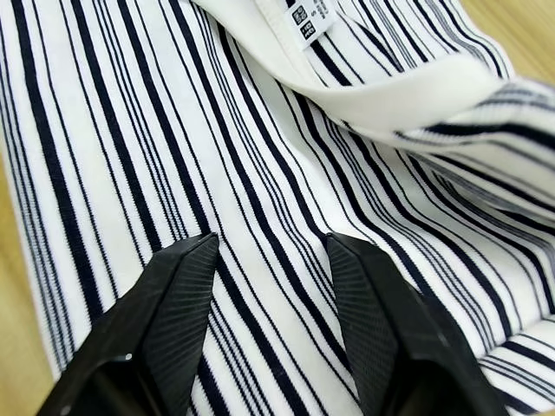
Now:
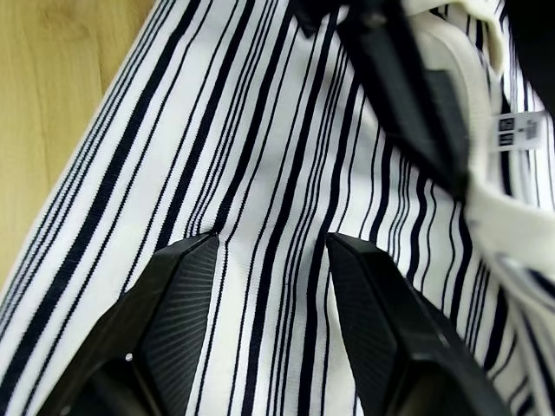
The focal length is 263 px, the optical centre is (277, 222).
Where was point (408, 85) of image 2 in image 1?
moved
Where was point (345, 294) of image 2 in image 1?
on the gripper
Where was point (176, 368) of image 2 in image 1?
on the gripper
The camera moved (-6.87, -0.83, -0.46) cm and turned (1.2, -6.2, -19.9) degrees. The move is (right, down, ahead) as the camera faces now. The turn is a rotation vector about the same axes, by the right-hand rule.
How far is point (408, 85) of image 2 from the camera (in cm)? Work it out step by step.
Match in image 1: it moved, so can't triangulate
Estimated depth ≈ 8.9 cm
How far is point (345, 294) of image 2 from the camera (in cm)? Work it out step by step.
Match in image 1: it moves with the camera, so can't triangulate
Estimated depth ≈ 8.0 cm
